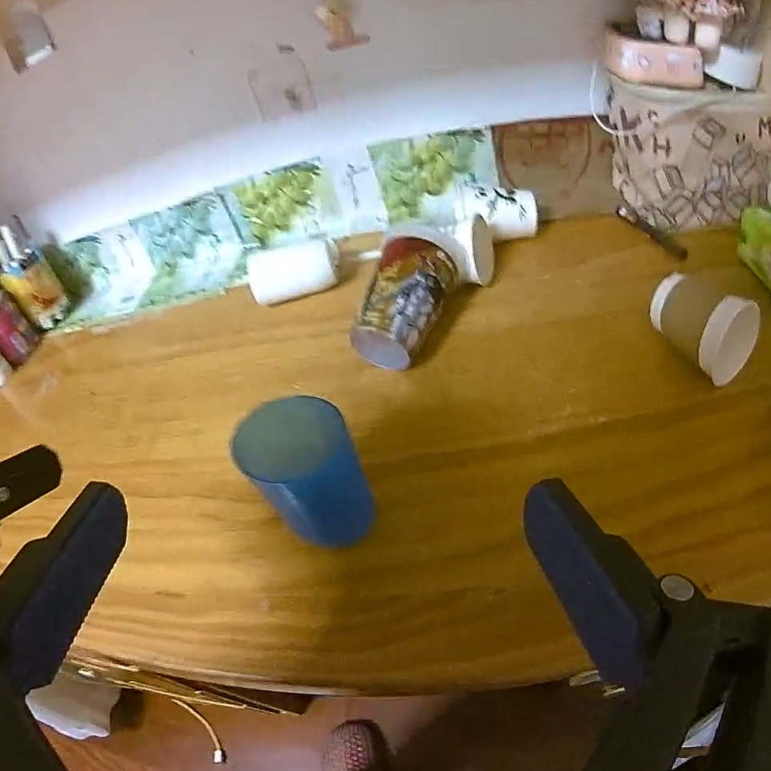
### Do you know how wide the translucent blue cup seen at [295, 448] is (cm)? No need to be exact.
6 cm.

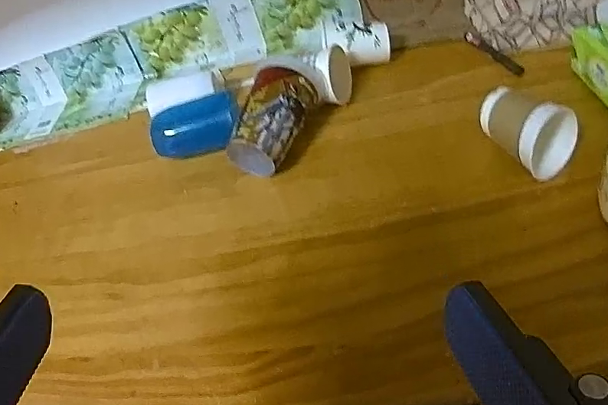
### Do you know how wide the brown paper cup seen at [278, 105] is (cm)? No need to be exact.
6 cm.

